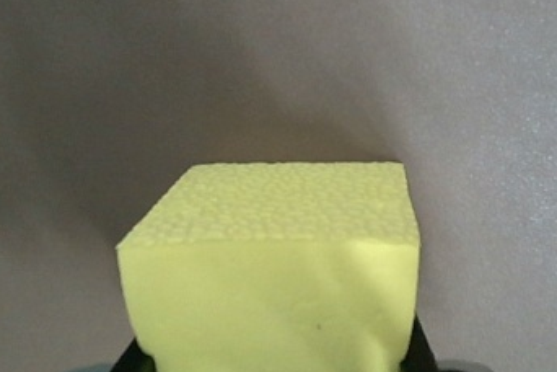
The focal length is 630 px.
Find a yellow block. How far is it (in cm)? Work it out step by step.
Position in the image: (271, 274)
Endpoints: (132, 324), (411, 324)
Apparent span = 411 - 132 = 279 px
Actual span ≈ 5.2 cm
Depth = focal length · actual span / apparent span = 630 · 5.2 / 279 = 11.7 cm
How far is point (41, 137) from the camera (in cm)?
18.1
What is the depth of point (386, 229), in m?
0.12
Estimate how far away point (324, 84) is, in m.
0.17
